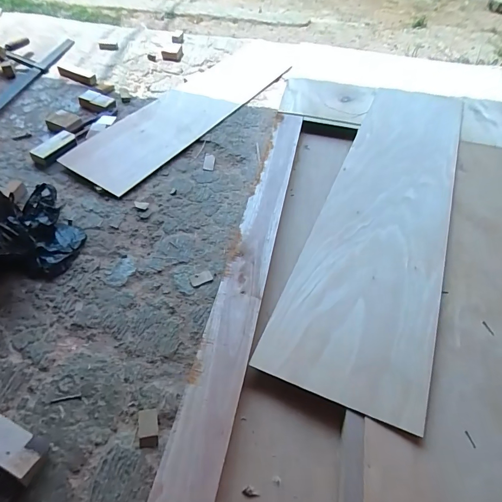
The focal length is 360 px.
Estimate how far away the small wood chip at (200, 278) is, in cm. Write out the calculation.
Opposite edges: (190, 283), (212, 274)
Real size ≈ 5.1 cm
Size in the image = √((212 - 190)² + (283 - 274)²) = 24 px
Distance from the camera = focal length · real size / size in the image = 360 · 5.1 / 24 = 76.5 cm
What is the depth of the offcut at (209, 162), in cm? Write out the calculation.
Opposite edges: (210, 154), (207, 171)
Real size ≈ 5.0 cm
Size in the image = √((210 - 207)² + (171 - 154)²) = 17 px
Distance from the camera = focal length · real size / size in the image = 360 · 5.0 / 17 = 105.9 cm
